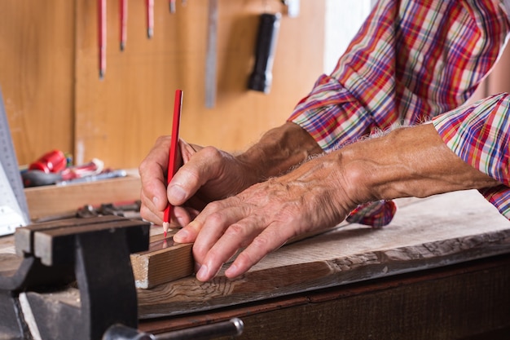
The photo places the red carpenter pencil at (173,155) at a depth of 1.33 m.
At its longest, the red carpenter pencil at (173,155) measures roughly 0.16 m.
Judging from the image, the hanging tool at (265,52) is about 0.17 m long.
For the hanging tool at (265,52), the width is 0.04 m.
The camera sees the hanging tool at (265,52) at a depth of 2.55 m.
